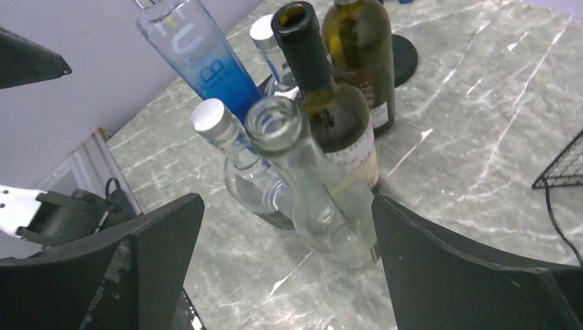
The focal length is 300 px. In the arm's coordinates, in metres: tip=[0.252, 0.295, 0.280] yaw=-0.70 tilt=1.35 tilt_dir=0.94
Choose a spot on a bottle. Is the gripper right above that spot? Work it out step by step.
Bottle: at (177, 25)
Going straight down, the gripper lands at: (343, 256)
Gap right in the picture ≈ -0.110 m
Gap up in the picture ≈ 0.180 m
Picture right, in the arm's axes = (cos(yaw), sin(yaw)) = (cos(-0.70), sin(-0.70)) = (0.765, -0.644)
Picture up, in the arm's axes = (-sin(yaw), cos(yaw)) = (0.644, 0.765)
Move = gap right * picture right + gap up * picture up = -0.110 * (0.765, -0.644) + 0.180 * (0.644, 0.765) = (0.032, 0.209) m
New position = tip + move = (0.252, 0.295) + (0.032, 0.209) = (0.284, 0.504) m
Distance to move = sqrt(0.032^2 + 0.209^2) = 0.211 m
Lined up (within 0.02 m)? 0.211 >= 0.02, so no
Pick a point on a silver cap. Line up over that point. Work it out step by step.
Silver cap: at (211, 117)
Going straight down, the gripper lands at: (343, 256)
Gap right in the picture ≈ -0.079 m
Gap up in the picture ≈ 0.093 m
Picture right, in the arm's axes = (cos(yaw), sin(yaw)) = (cos(-0.70), sin(-0.70)) = (0.765, -0.644)
Picture up, in the arm's axes = (-sin(yaw), cos(yaw)) = (0.644, 0.765)
Move = gap right * picture right + gap up * picture up = -0.079 * (0.765, -0.644) + 0.093 * (0.644, 0.765) = (-0.001, 0.122) m
New position = tip + move = (0.252, 0.295) + (-0.001, 0.122) = (0.251, 0.417) m
Distance to move = sqrt((-0.001)^2 + 0.122^2) = 0.122 m
Lined up before moving (within 0.02 m)? 0.122 >= 0.02, so no
